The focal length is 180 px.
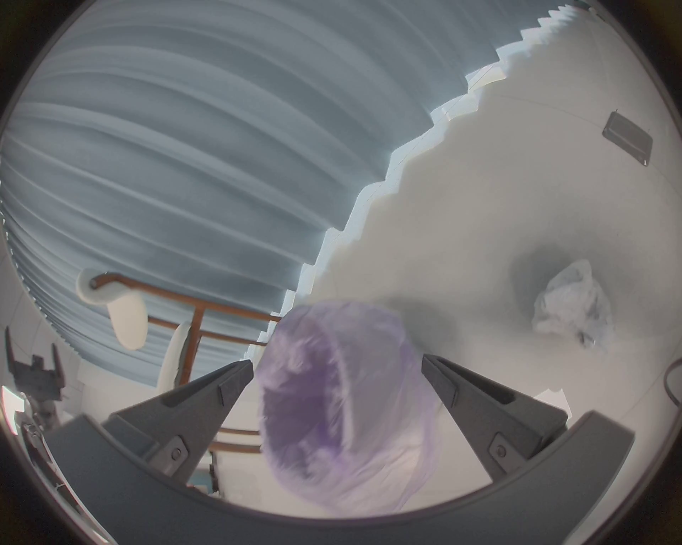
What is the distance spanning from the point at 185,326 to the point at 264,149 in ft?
1.86

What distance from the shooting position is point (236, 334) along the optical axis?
97.2 cm

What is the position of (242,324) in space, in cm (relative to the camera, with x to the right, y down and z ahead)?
(-53.5, 27.5, 91.4)

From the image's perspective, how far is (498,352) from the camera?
0.21 m

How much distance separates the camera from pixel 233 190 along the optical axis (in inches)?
21.10

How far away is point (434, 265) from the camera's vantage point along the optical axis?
0.36 metres

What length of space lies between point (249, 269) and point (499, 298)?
2.578 feet

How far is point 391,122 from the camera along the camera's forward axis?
448 mm

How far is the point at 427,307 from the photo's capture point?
34.0cm

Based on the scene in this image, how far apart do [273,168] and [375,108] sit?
0.35m

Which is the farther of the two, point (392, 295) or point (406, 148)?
point (406, 148)

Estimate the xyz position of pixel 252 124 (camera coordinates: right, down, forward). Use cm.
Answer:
(-25.7, -43.6, 41.2)

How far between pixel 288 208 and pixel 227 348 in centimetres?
112.6

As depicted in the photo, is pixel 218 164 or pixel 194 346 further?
pixel 194 346

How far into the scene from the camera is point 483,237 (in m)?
0.28

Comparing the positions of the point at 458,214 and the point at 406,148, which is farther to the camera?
the point at 406,148

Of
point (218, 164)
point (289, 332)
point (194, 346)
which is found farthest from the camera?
point (194, 346)

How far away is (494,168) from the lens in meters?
0.28

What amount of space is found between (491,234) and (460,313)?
15.5 cm

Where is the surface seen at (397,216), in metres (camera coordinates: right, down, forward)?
(0.161, -0.164, 0.494)

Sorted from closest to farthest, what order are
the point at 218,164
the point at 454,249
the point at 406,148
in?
the point at 454,249 < the point at 218,164 < the point at 406,148

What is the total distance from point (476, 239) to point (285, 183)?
1.674 feet

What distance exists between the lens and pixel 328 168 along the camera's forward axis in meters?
0.55
